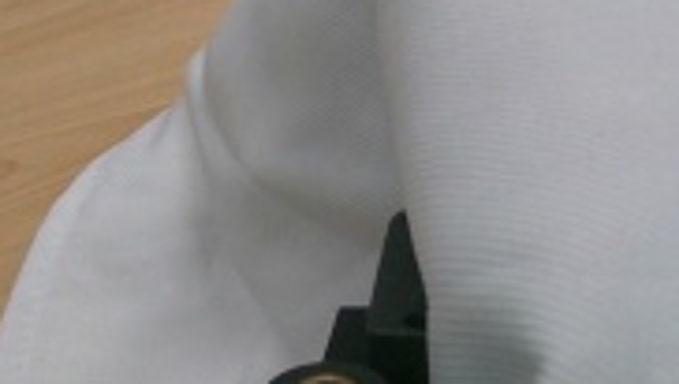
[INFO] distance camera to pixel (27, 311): 0.120 meters
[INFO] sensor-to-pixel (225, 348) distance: 0.117 meters
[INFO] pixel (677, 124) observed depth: 0.066 meters
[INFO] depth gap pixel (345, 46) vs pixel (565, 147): 0.026 meters
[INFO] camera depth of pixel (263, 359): 0.115 meters
